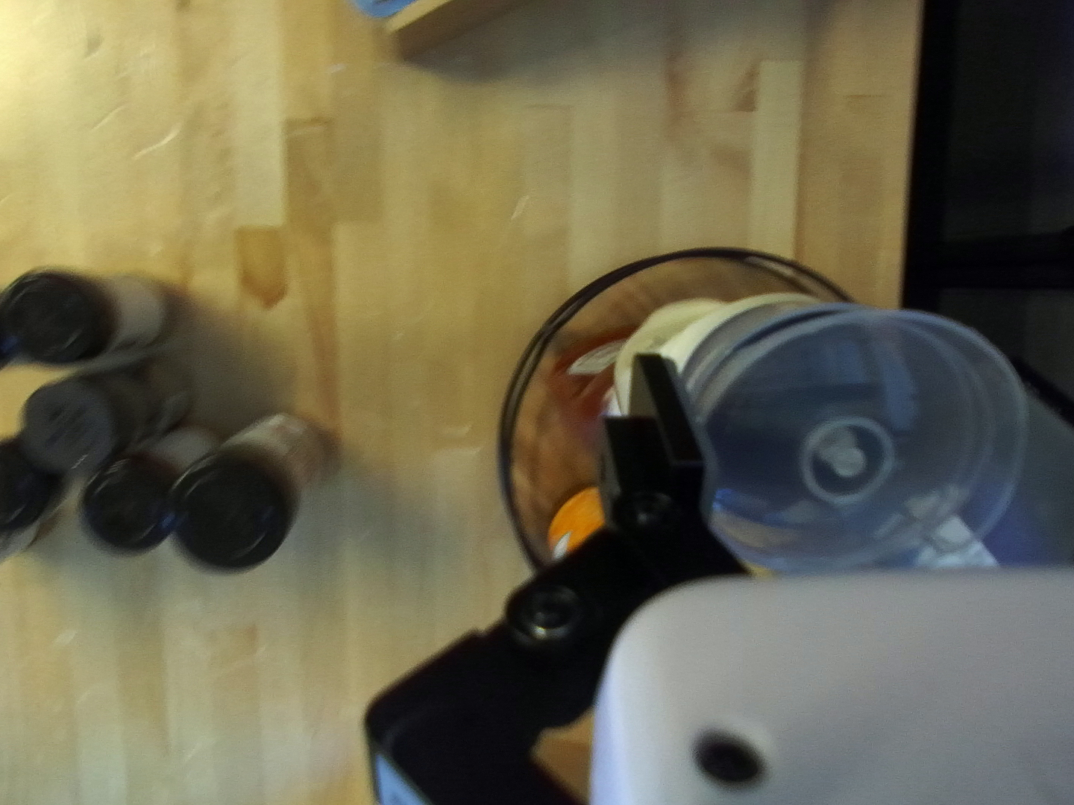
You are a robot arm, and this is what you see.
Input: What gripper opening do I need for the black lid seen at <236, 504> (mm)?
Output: Close to 54 mm.
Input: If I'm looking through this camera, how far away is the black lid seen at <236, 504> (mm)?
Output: Looks like 353 mm.
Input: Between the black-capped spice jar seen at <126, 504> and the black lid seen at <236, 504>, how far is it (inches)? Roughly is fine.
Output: That's roughly 2 in.
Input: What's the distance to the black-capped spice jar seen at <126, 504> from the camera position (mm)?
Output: Approximately 367 mm.
